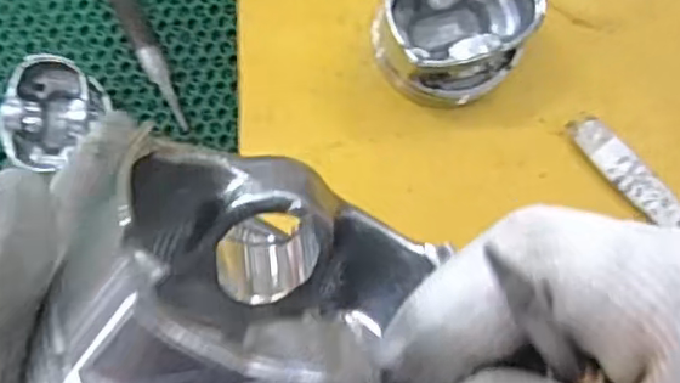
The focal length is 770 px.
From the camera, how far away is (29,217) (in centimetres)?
13.5

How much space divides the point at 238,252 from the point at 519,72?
315 mm

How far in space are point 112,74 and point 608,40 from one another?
0.355 metres

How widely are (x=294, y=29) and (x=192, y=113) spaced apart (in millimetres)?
184

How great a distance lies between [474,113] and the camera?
0.443 meters

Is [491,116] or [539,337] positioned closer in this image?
[539,337]

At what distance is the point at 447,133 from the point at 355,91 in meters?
0.058

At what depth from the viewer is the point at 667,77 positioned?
459 millimetres

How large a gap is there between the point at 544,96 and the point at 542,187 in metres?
0.053

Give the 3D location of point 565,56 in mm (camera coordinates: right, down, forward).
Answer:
(130, -78, 452)

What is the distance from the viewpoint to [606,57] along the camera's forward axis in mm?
456

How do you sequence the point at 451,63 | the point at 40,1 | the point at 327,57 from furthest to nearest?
the point at 40,1, the point at 327,57, the point at 451,63

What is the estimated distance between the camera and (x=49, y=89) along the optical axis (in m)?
0.558

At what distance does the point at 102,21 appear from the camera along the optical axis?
0.588 metres

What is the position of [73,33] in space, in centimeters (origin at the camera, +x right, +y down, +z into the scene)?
(-20.5, -12.1, 58.6)

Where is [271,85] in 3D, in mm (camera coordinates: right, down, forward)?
(-38, -58, 425)

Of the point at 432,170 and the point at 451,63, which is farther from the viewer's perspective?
the point at 432,170

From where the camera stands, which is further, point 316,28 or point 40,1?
point 40,1

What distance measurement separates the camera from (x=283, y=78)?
42.7 centimetres

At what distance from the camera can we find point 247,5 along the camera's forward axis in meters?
0.428

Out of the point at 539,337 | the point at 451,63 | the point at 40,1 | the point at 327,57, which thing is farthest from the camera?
the point at 40,1

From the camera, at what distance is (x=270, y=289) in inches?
6.51

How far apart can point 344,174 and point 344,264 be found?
0.246 metres
